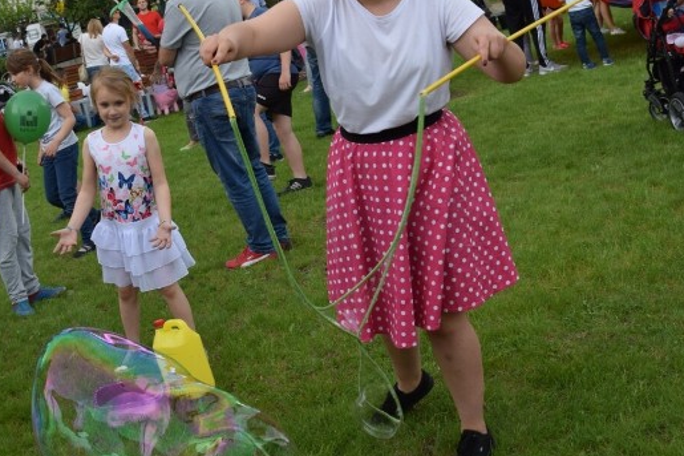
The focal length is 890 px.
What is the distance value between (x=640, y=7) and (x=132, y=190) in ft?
19.2

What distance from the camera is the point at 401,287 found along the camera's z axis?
10.2 ft

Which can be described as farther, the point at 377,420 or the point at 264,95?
the point at 264,95

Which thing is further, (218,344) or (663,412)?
(218,344)

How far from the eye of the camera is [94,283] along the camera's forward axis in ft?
22.1

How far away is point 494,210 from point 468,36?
0.67 meters

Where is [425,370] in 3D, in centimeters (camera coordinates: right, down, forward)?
(38, 66, 427)

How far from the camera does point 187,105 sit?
6.22 metres

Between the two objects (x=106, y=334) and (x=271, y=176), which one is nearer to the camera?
(x=106, y=334)

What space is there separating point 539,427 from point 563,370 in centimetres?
47

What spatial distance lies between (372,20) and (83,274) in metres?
4.74

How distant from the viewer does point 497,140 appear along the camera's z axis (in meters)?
8.50

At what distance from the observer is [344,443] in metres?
3.85

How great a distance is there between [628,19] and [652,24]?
6728mm

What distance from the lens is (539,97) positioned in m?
9.99

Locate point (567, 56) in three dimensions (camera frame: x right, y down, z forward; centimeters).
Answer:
(313, -240, 1272)

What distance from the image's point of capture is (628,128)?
8.06 meters

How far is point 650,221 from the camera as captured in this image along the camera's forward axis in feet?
18.6

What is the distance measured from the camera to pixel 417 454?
369cm

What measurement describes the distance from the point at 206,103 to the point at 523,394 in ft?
9.83

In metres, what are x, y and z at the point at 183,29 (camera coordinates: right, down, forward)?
(-1.05, -1.32, 5.84)

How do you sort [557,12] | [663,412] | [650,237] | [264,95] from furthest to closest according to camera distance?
[264,95]
[650,237]
[663,412]
[557,12]

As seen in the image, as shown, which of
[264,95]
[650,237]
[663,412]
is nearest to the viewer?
[663,412]
